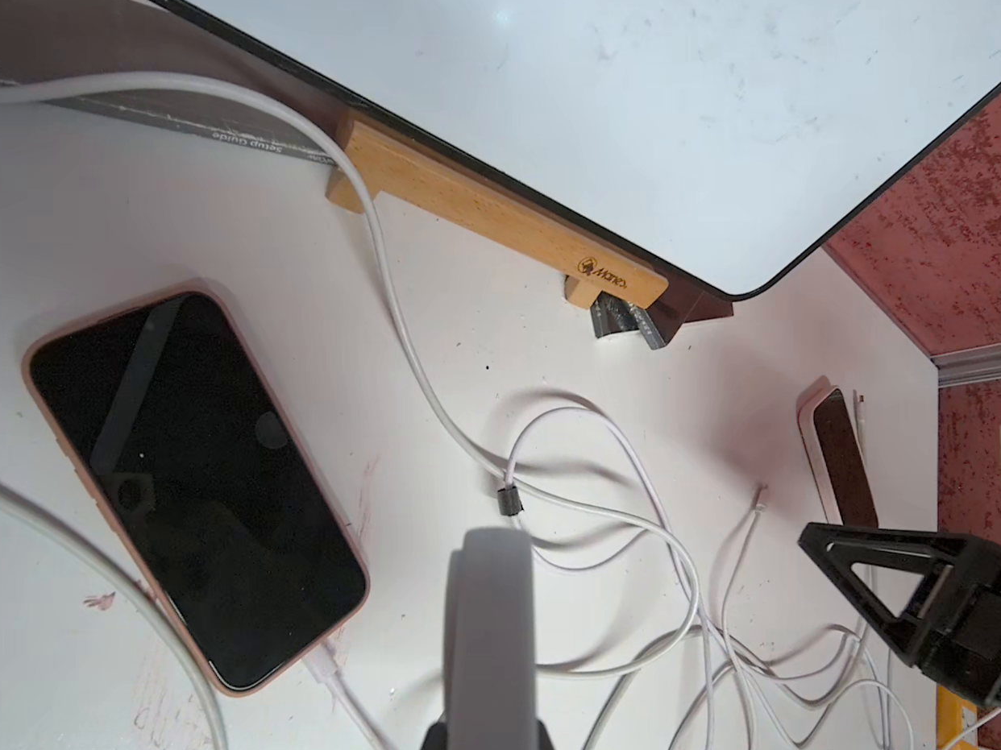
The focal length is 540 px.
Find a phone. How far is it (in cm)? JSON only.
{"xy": [196, 494], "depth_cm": 22.0}
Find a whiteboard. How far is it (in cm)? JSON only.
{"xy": [638, 83], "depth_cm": 24.0}
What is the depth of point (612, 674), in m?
0.339
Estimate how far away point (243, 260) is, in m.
0.246
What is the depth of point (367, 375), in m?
0.274
